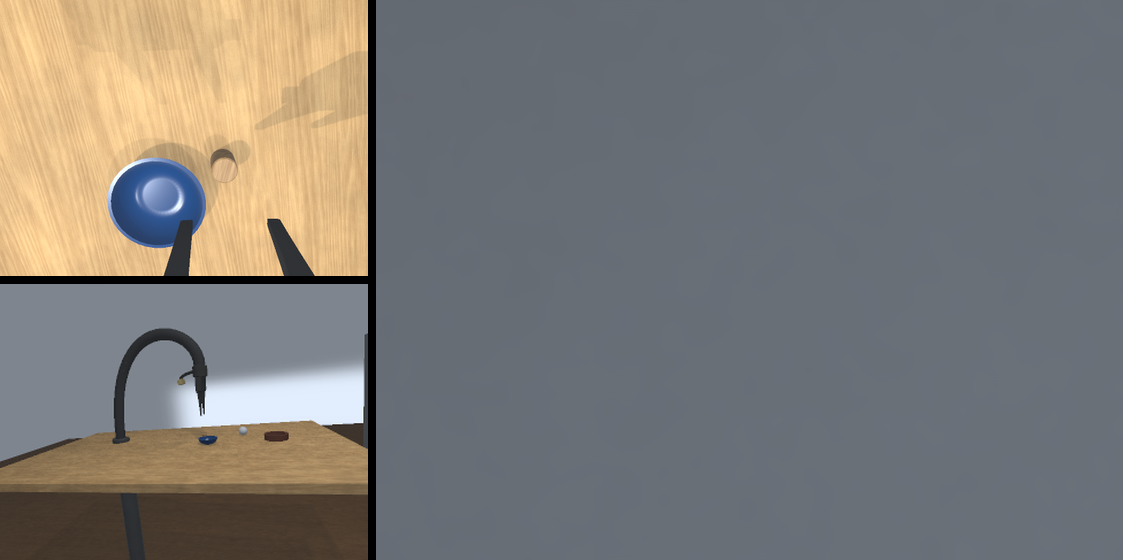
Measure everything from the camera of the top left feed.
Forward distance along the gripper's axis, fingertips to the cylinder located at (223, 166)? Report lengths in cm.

Approx. 8.6 centimeters.

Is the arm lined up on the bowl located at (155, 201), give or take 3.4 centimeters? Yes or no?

no

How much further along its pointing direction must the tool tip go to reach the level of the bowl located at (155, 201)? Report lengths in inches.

Roughly 4.4 inches.

